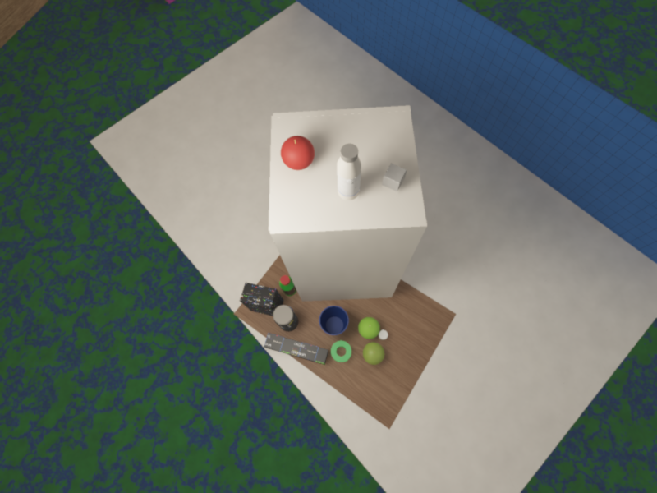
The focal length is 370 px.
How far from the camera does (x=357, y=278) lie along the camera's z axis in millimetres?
1041

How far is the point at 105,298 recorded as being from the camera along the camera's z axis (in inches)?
76.87

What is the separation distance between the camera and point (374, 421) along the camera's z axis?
1.132 meters

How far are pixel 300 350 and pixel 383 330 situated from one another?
27.2 centimetres

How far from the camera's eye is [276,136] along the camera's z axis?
31.86 inches

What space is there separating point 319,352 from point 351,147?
0.742m

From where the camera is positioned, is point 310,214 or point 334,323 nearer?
point 310,214

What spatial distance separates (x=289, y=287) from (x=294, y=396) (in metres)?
0.789

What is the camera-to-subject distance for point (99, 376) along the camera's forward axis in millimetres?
1811

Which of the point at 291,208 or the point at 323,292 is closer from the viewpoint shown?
the point at 291,208

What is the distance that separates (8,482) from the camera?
65.45 inches

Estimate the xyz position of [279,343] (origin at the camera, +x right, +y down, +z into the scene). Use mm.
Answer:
(-156, 307, 1190)

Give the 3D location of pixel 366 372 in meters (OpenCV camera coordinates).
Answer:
(0.121, 0.399, 1.182)

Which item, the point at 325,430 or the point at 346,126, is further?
the point at 325,430

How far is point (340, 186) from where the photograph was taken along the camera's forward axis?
70.8 centimetres

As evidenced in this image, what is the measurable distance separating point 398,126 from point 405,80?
931mm

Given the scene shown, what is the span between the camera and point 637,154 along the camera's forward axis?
107.2 centimetres
